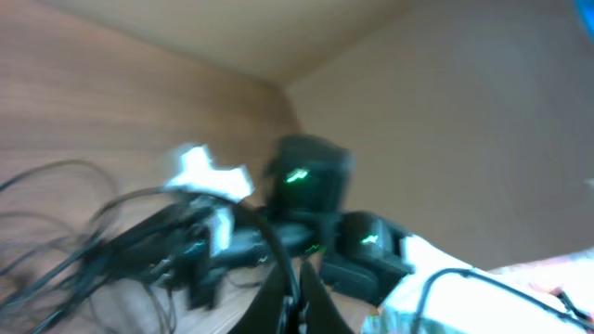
Q: Could you check which is nearer to the camera, the spot at pixel x=283, y=298 or the spot at pixel x=21, y=302?
A: spot at pixel x=283, y=298
Q: In terms of distance from the camera, does the spot at pixel x=325, y=81 exceed the spot at pixel x=190, y=73? Answer yes or no.
A: Yes.
Q: Range to the spot at pixel x=328, y=232 (cm)? Just the number.
A: 28.4
Q: The spot at pixel x=137, y=298 is how far from the camera (cm)? Just the number.
A: 37.8
Q: How far is it from the spot at pixel x=325, y=81 over to the spot at pixel x=137, y=298 (cm)? Just the number.
A: 85.3
